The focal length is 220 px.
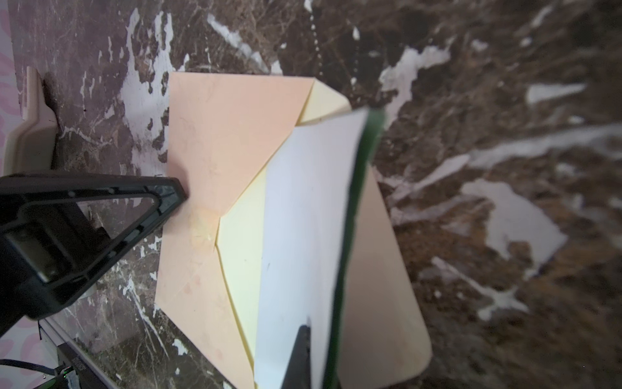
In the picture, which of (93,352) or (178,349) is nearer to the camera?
(178,349)

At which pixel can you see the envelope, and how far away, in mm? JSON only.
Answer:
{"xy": [228, 135], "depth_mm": 116}

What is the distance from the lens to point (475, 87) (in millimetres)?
63

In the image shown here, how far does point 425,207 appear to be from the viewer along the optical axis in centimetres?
7.2

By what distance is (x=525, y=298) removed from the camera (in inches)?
2.40

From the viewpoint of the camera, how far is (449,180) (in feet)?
0.223

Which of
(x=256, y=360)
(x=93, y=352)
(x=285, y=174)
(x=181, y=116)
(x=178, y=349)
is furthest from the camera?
(x=93, y=352)

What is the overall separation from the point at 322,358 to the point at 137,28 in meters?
0.230

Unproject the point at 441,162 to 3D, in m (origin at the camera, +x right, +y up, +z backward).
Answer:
(0.042, 0.010, -0.069)

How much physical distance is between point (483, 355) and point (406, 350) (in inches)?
0.87

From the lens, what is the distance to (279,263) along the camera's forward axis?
0.103 m

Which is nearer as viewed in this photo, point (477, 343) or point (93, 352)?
point (477, 343)

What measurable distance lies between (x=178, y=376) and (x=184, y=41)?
22.3cm

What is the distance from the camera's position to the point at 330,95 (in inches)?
3.38

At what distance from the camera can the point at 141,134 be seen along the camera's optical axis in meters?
0.170

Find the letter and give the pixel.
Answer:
(303, 219)

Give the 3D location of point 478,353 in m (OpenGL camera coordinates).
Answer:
(0.053, -0.046, -0.068)

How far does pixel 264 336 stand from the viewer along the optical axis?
113 mm

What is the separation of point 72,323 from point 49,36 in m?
0.380
